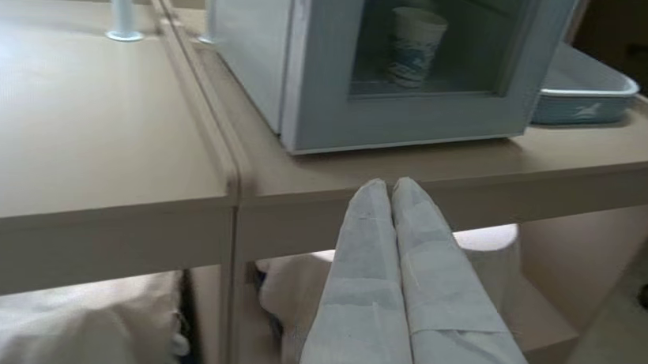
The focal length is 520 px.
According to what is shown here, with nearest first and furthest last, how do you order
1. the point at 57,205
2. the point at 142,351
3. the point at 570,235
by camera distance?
the point at 57,205
the point at 142,351
the point at 570,235

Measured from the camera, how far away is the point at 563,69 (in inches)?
44.34

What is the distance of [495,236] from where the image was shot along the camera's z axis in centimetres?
99.8

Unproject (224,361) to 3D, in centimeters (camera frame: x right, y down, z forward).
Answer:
(-14.3, 25.9, 73.1)

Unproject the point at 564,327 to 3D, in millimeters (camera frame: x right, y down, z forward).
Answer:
(574, 346, 1176)

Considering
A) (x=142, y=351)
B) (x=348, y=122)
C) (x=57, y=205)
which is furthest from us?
(x=142, y=351)

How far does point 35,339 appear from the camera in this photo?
73.1 cm

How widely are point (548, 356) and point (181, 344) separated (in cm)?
83.5

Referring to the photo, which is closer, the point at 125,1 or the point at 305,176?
the point at 305,176

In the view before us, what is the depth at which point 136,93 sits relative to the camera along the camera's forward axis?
74.0cm

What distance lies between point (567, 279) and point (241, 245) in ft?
2.950

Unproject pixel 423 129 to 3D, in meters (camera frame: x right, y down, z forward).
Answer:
(0.135, -0.069, 0.695)

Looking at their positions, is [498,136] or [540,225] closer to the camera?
[498,136]

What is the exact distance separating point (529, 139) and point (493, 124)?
108 mm

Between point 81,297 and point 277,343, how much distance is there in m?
0.393

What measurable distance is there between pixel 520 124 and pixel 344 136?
29.0cm

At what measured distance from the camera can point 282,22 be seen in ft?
1.987

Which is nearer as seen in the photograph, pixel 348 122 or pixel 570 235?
pixel 348 122

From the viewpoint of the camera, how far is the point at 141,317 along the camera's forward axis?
787mm

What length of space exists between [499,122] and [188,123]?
17.04 inches

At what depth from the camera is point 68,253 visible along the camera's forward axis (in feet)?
1.742

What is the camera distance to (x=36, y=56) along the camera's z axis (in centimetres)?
79.7

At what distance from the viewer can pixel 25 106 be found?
26.06 inches
